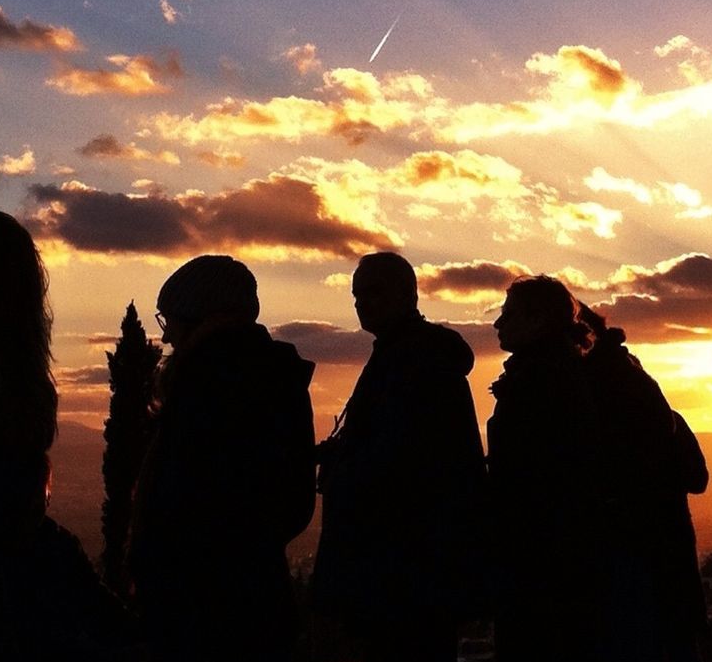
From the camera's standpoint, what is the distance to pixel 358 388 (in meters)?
4.18

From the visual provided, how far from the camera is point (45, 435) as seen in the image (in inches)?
97.3

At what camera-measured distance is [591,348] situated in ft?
17.2

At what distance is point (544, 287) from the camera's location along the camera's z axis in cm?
496

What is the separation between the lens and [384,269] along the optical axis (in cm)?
422

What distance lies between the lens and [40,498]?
96.8 inches

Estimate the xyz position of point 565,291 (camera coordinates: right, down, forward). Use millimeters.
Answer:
(765, -147, 4994)

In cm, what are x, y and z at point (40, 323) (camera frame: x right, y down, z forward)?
(-59, -1, 251)

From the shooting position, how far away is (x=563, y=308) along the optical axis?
4922 mm

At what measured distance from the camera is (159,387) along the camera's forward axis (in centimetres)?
355

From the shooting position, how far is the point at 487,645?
6.69m
